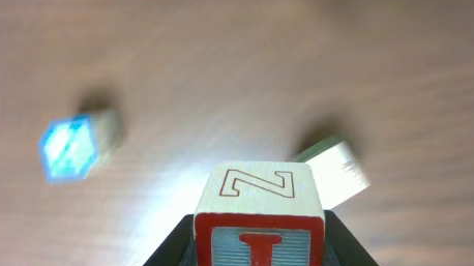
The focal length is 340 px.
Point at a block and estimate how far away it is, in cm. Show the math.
Location: (259, 216)
Edges: (195, 232), (323, 232)
Span in the image = 323 - 195 = 128 px
Physical span ≈ 2.9 cm
Depth = focal length * physical span / span in the image = 340 * 2.9 / 128 = 7.7 cm
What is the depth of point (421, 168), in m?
0.214
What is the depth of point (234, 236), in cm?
7.4
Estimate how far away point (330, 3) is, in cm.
20.6
